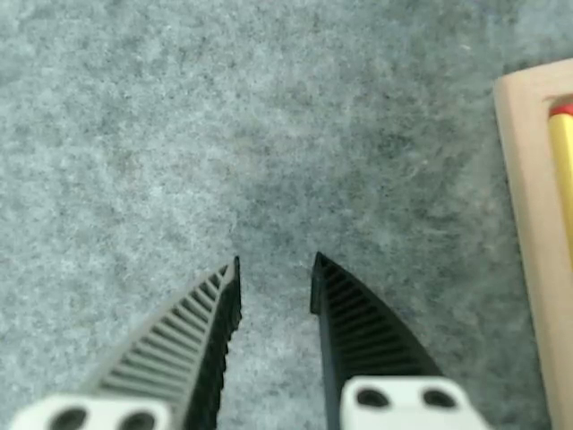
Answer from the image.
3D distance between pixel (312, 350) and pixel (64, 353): 0.082 metres
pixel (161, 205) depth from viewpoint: 0.129 metres
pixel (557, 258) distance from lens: 0.117 metres
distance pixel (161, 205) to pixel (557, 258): 0.120 metres
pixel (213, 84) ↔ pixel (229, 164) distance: 0.025 metres
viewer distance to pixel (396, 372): 0.082 metres
